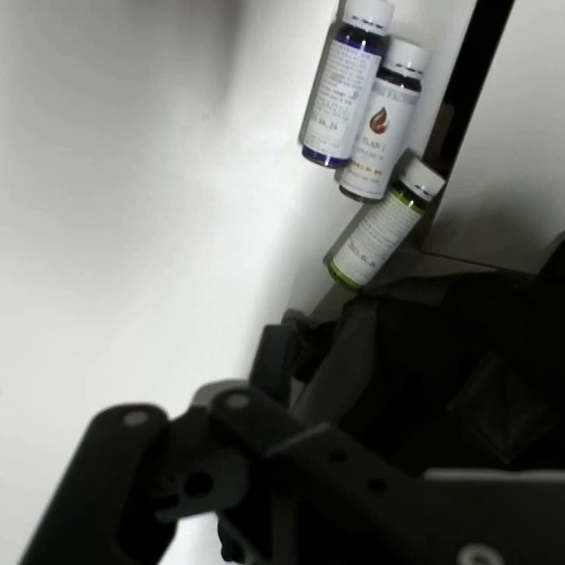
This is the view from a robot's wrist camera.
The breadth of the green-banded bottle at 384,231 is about 2.4 centimeters.
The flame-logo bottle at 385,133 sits 27.8 centimeters from the camera.
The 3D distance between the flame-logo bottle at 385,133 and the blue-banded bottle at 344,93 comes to 2.8 centimeters.
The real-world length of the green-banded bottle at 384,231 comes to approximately 7.7 centimeters.
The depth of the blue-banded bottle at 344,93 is 26.8 centimeters.
